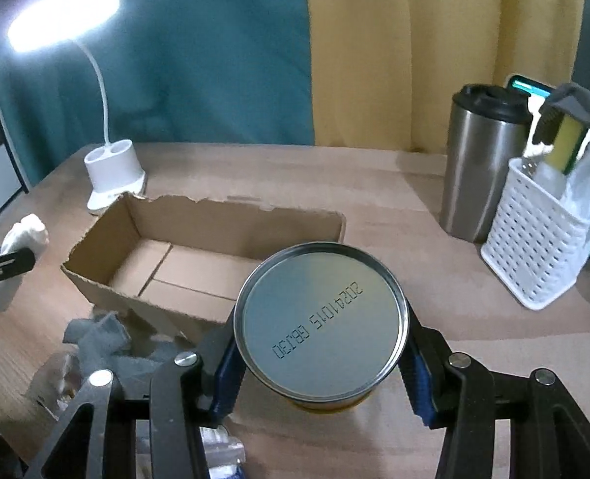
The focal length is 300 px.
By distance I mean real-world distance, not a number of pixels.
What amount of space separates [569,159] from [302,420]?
301mm

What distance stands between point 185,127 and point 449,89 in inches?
18.92

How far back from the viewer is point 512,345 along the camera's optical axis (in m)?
0.205

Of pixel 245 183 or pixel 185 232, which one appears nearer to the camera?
pixel 185 232

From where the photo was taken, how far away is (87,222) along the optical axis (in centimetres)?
39.2

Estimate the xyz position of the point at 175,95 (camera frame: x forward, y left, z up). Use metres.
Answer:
(0.486, 0.227, 0.261)

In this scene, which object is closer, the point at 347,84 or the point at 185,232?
the point at 185,232

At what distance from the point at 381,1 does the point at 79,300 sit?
20.69 inches

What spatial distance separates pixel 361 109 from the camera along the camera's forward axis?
1.424 feet

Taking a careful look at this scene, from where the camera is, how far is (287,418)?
19.5cm

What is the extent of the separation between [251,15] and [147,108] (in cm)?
29.2

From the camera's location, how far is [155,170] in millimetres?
489

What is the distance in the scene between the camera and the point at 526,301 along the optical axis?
0.223m

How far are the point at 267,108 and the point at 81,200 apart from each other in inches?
14.56

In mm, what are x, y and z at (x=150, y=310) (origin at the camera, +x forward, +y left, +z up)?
(204, 108, -53)

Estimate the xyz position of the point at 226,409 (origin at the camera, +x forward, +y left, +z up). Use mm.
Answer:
(78, 21, -50)

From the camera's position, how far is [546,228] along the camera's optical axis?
185 mm

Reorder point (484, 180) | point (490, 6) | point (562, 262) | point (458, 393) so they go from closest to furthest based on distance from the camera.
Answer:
1. point (458, 393)
2. point (562, 262)
3. point (484, 180)
4. point (490, 6)

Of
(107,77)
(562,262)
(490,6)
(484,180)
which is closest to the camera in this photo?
(562,262)

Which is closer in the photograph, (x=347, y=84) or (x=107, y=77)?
(x=347, y=84)

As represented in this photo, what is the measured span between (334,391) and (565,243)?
224mm

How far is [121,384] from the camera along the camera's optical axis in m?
0.073

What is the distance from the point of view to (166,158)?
52.0 centimetres
